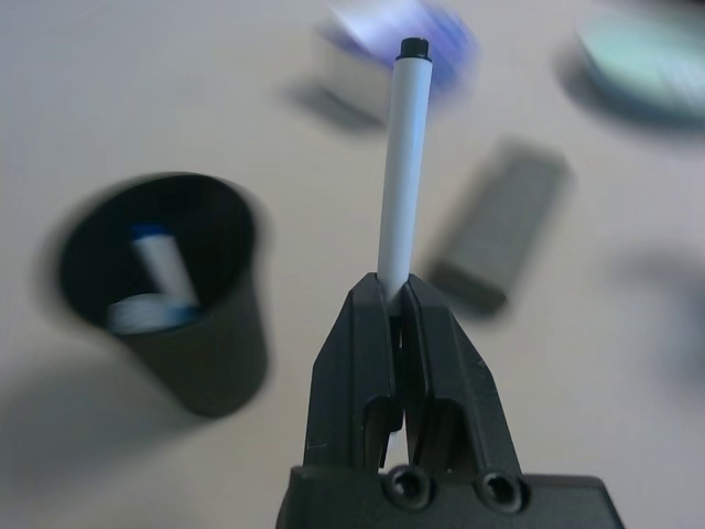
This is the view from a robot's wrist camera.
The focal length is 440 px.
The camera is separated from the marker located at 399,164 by eleven centimetres.
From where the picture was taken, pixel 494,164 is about forty-two centimetres away.
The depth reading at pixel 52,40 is fifty-six centimetres.
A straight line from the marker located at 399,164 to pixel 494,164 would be thirty-four centimetres long.
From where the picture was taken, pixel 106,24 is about fifty-nine centimetres away.
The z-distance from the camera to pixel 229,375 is twenty-two centimetres.
